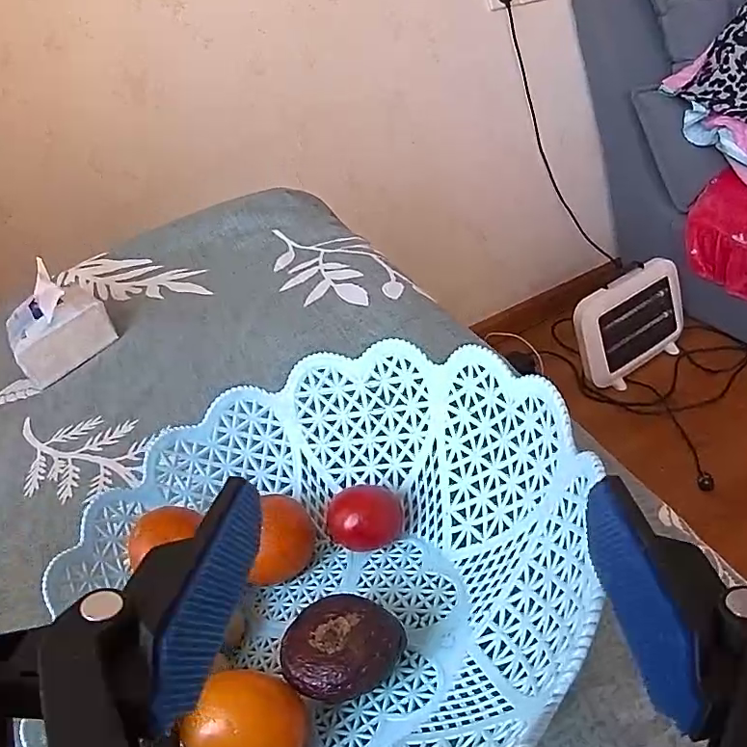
Would the dark brown fruit at (341, 648) slide through a gap that the small heater at (628, 323) only barely fits through?

yes

Which side of the red tomato at (365, 518), right or left as the camera sees it, would you poke so that it slides farther from the small heater at (628, 323)?

right

If you average the pixel positions of the small heater at (628, 323) and the red tomato at (365, 518), is the result to the left or right of the small heater at (628, 323)?

left

Does the red tomato at (365, 518) need a bigger clear spot on the shelf than the small heater at (628, 323) before the robot sets it down?

no

